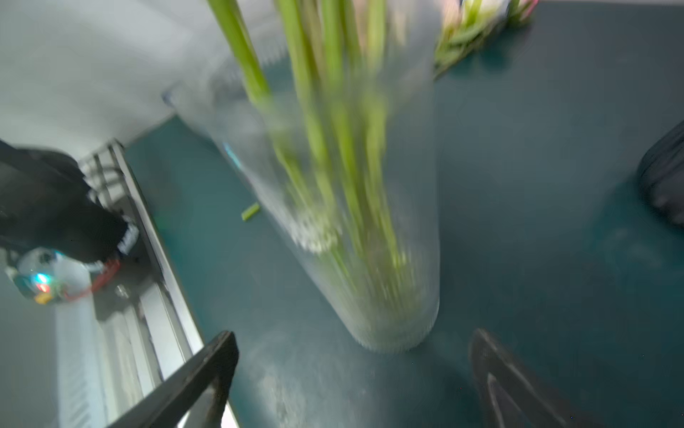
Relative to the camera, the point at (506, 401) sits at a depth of 7cm.
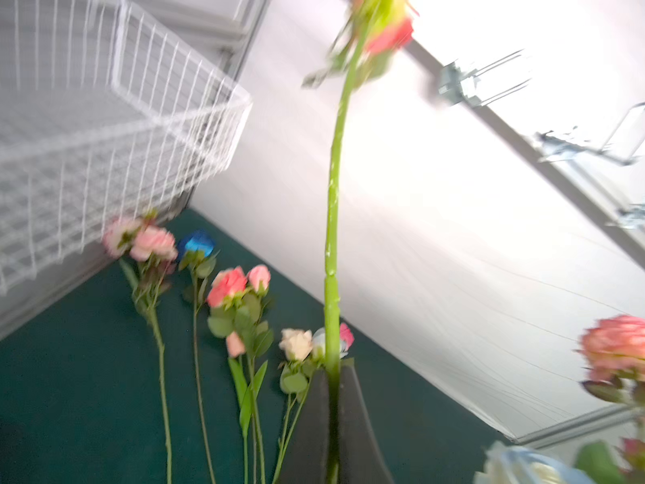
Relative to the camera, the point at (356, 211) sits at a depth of 61cm.
